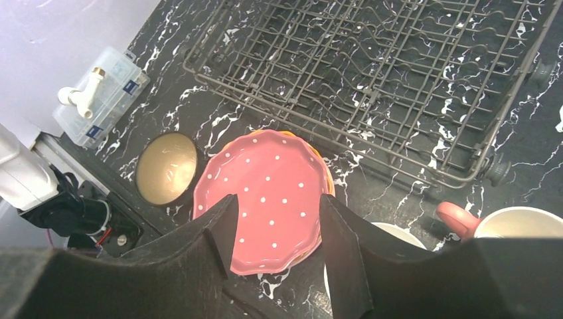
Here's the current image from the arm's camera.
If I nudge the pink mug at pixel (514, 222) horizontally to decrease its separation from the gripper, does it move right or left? Left.
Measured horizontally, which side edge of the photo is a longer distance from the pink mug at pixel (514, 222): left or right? Left.
